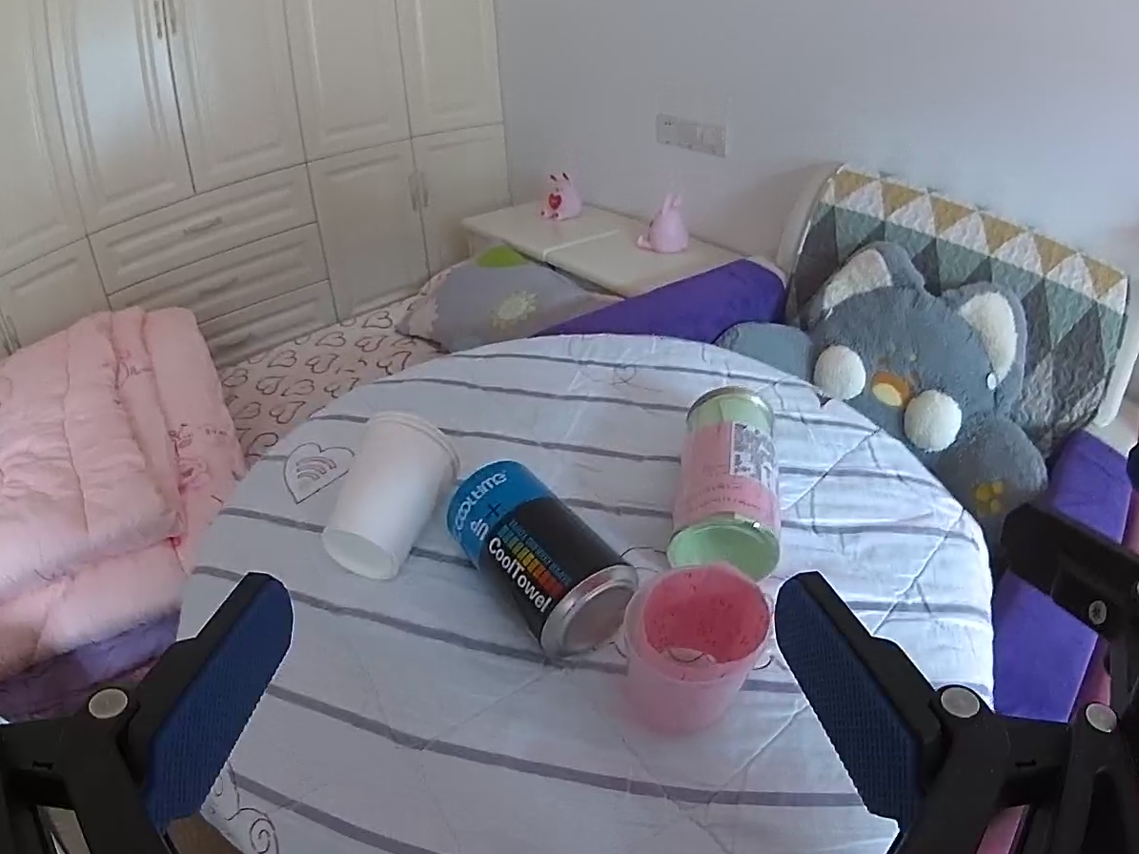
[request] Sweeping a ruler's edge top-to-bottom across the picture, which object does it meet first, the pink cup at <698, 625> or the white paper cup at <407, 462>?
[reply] the white paper cup
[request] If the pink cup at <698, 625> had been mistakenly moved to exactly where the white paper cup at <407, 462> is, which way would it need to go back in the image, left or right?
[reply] right
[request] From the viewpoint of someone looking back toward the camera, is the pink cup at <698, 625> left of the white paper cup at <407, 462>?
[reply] yes
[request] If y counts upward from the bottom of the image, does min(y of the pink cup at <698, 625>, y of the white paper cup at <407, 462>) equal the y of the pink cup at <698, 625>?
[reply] yes
